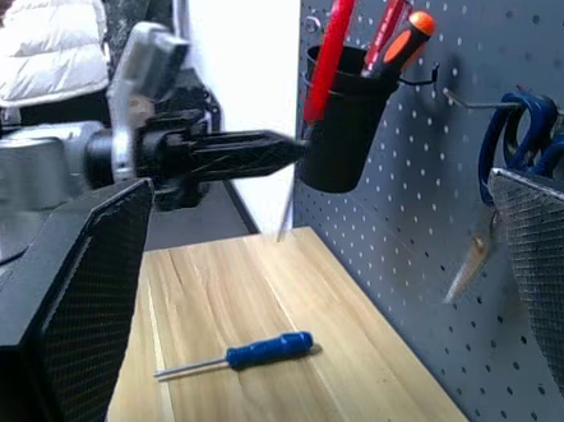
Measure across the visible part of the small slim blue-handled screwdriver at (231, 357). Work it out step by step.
True size ≈ 15.4 cm
Endpoints: (154, 374), (313, 340)
Size in the image = √((313 − 154)² + (374 − 340)²) = 163 px
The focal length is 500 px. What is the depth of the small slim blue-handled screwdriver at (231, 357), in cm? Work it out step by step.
Distance from the camera = focal length × true size ÷ size in the image = 500 × 15.4 ÷ 163 = 47.2 cm
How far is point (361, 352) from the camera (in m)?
0.50
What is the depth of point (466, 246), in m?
0.40
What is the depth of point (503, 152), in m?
0.32
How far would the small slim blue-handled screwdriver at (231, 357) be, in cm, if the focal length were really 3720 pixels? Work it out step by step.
Distance from the camera = focal length × true size ÷ size in the image = 3720 × 15.4 ÷ 163 = 351.5 cm
